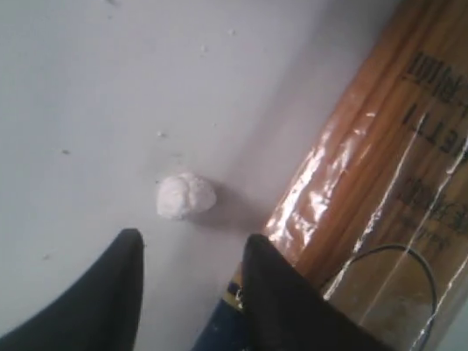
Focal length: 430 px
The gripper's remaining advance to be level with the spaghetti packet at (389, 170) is 0.028 m.
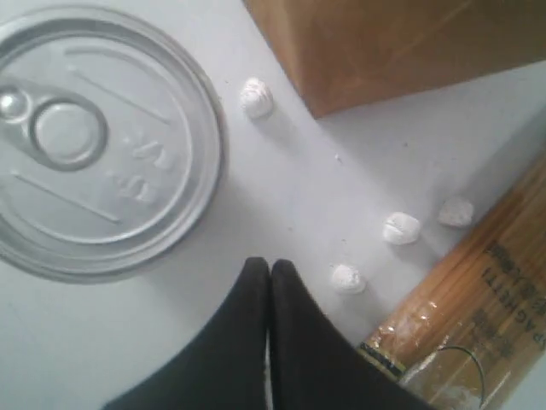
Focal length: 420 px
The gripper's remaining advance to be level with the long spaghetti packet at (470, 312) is 0.094 m.
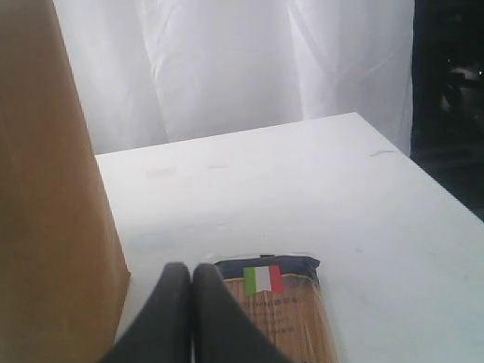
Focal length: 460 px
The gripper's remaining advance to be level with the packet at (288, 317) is 0.177 m.
